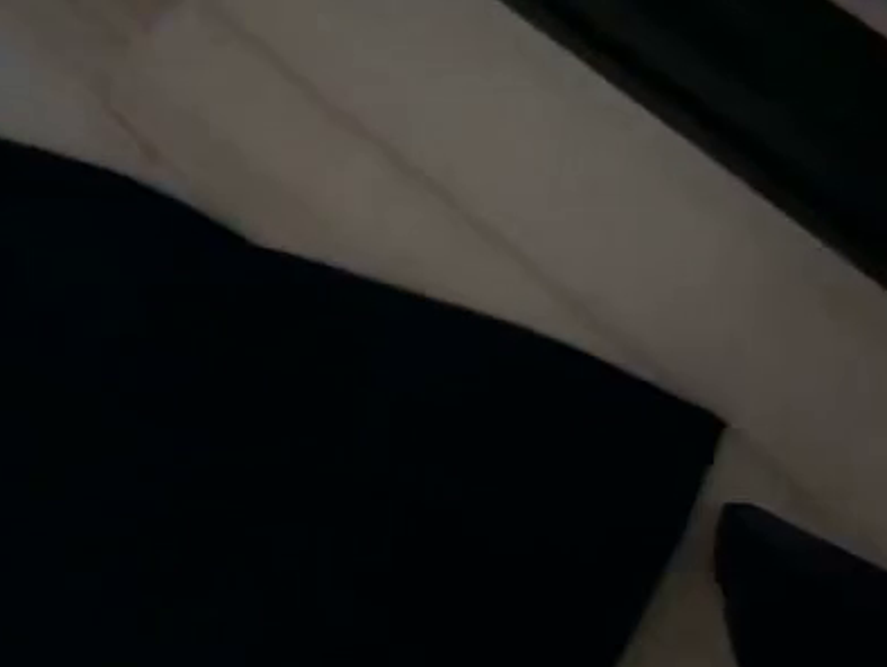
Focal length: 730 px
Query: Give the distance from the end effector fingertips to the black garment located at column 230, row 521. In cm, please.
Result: 5.2
